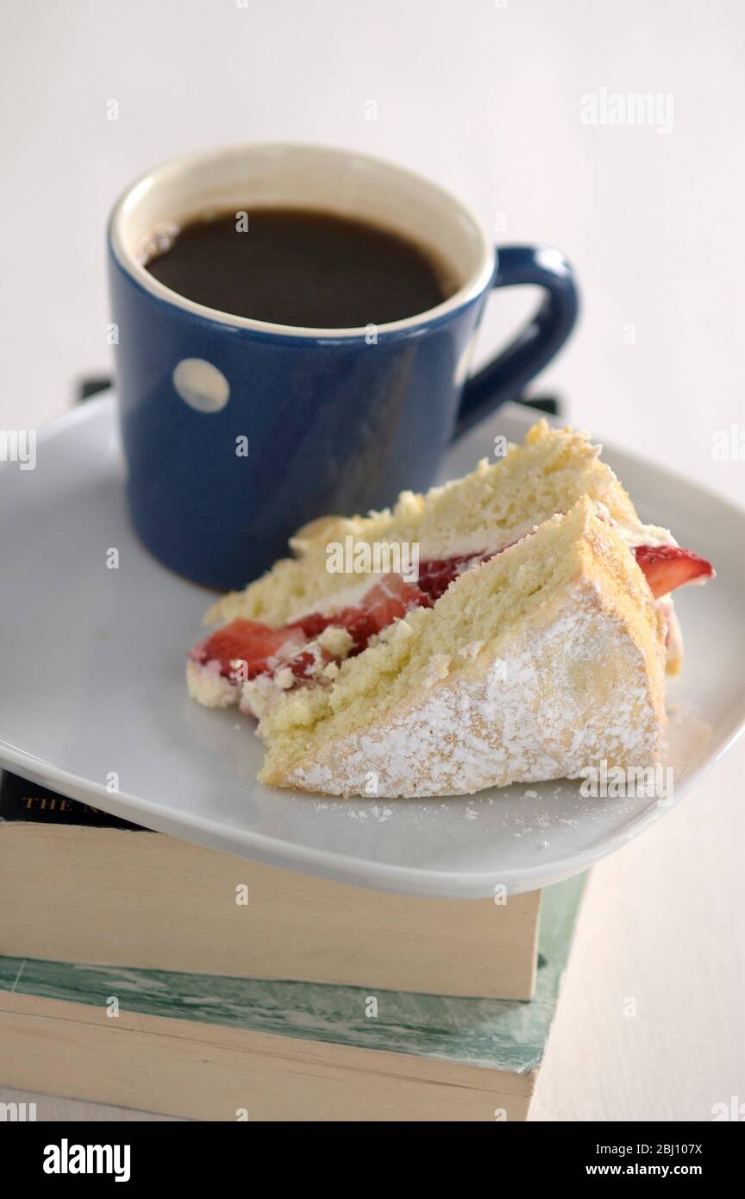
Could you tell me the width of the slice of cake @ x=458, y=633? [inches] 2.4 inches.
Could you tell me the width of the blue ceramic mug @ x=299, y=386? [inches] 3.6 inches.
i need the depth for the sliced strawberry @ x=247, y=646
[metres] 0.449 metres.
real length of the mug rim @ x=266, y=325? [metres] 0.084 metres.
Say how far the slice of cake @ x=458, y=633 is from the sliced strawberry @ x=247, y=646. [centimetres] 5.0 centimetres.
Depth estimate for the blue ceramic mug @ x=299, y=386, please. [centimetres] 45.0 centimetres.
